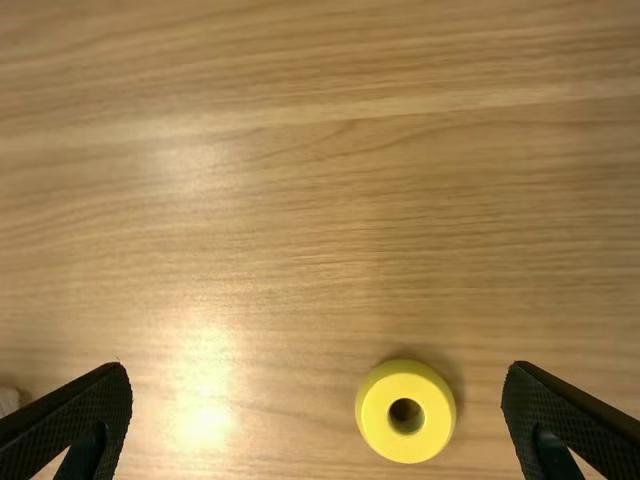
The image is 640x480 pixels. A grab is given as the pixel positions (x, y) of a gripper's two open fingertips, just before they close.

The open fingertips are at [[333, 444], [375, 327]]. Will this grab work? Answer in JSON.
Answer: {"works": false, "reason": "slips"}

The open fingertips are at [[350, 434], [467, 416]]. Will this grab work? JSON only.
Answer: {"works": true}

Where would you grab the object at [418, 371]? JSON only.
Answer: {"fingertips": [[336, 413], [472, 391]]}

